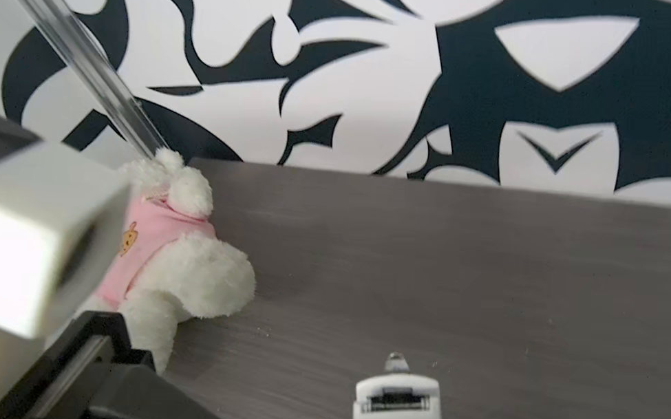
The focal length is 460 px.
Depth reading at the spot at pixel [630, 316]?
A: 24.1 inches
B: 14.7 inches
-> B
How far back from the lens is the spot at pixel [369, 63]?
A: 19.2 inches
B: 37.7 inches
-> A
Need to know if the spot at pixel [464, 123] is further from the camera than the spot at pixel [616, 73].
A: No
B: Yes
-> B
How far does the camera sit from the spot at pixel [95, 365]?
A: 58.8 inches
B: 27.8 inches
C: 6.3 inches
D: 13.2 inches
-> C
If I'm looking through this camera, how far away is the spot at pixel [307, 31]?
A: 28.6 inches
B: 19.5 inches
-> B
